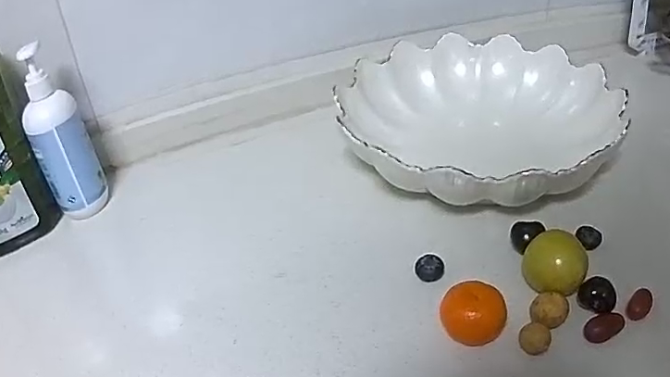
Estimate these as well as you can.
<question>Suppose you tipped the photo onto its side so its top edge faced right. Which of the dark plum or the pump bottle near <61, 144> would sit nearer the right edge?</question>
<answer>The pump bottle</answer>
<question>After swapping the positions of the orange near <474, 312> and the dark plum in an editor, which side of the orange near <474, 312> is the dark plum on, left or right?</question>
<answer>Left</answer>
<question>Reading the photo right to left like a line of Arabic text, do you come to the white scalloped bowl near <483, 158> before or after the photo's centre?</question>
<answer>Before</answer>
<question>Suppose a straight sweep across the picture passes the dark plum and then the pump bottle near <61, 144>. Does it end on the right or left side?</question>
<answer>Left</answer>
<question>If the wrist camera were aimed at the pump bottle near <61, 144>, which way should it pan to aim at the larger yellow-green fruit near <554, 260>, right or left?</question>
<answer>Right</answer>
